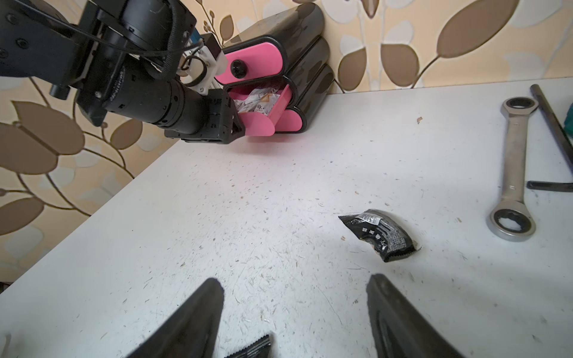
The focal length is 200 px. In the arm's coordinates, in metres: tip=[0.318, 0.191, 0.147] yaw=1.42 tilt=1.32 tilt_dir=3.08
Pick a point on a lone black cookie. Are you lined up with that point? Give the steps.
Lone black cookie: pixel (379, 235)
Going straight down, the gripper lands at: (341, 352)
Offset right in the picture ≈ 0.061 m
Offset up in the picture ≈ 0.088 m
Picture right, in the arm's axes = (cos(yaw), sin(yaw)) = (cos(1.42), sin(1.42)) = (0.150, 0.989)
Picture up, in the arm's axes = (-sin(yaw), cos(yaw)) = (-0.989, 0.150)
Move = offset right × picture right + offset up × picture up = 0.061 × (0.150, 0.989) + 0.088 × (-0.989, 0.150) = (-0.078, 0.074) m
New position = tip + move = (0.318, 0.191) + (-0.078, 0.074) = (0.240, 0.265) m
Distance to move = √((-0.078)² + 0.074²) = 0.108 m
Lined up (within 0.02 m)? 0.108 ≥ 0.02, so no
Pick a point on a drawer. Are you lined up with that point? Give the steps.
Drawer: pixel (279, 61)
Going straight down, the gripper lands at: (341, 352)
Offset right in the picture ≈ -0.021 m
Offset up in the picture ≈ 0.354 m
Picture right, in the arm's axes = (cos(yaw), sin(yaw)) = (cos(1.42), sin(1.42)) = (0.150, 0.989)
Picture up, in the arm's axes = (-sin(yaw), cos(yaw)) = (-0.989, 0.150)
Move = offset right × picture right + offset up × picture up = -0.021 × (0.150, 0.989) + 0.354 × (-0.989, 0.150) = (-0.353, 0.032) m
New position = tip + move = (0.318, 0.191) + (-0.353, 0.032) = (-0.035, 0.223) m
Distance to move = √((-0.353)² + 0.032²) = 0.354 m
Lined up (within 0.02 m)? 0.354 ≥ 0.02, so no
